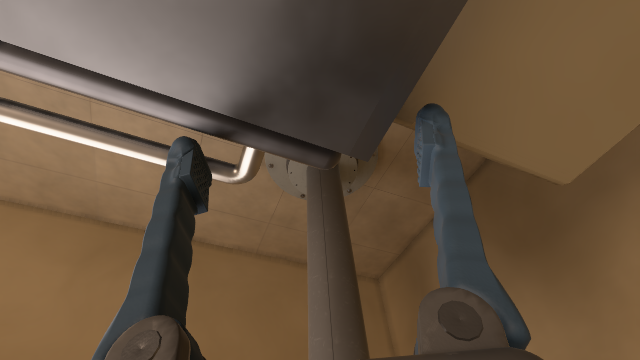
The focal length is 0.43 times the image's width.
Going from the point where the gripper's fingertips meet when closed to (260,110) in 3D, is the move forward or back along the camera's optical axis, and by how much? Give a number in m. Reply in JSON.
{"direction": "back", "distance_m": 0.037}

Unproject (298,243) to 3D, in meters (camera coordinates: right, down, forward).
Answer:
(-0.135, 0.400, 1.827)

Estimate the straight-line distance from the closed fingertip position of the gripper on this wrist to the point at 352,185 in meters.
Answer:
1.329

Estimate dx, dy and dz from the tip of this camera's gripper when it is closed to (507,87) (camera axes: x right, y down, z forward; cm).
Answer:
(28.5, -11.5, 25.5)

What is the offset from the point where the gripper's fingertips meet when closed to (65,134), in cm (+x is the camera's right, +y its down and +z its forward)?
(-15.7, -0.7, 1.2)

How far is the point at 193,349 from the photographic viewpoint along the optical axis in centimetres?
7.9

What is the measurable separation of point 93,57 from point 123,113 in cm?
137.2

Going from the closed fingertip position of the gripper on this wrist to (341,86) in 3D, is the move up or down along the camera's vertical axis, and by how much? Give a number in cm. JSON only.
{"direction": "up", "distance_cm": 2.1}

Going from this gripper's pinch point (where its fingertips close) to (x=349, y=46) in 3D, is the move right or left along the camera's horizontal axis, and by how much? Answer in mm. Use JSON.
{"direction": "right", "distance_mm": 19}

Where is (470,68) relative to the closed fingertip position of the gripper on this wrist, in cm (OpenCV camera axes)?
(22.0, -13.6, 23.5)

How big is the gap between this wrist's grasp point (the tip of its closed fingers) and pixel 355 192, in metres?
1.425

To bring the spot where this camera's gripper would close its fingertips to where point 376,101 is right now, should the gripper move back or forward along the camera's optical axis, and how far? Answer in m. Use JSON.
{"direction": "back", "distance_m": 0.038}

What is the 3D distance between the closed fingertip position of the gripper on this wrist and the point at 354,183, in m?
1.322

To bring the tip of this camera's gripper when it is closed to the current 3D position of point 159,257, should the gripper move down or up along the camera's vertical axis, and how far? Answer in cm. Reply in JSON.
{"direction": "down", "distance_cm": 4.8}

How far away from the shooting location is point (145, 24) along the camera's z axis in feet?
0.373

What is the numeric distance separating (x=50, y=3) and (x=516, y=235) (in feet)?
4.848

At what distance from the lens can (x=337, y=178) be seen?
1187 mm

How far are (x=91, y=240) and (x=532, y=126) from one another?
75.61 inches

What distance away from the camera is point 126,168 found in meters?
1.421

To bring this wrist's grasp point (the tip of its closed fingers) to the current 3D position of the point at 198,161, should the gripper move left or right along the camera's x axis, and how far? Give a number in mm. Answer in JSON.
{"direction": "left", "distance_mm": 62}
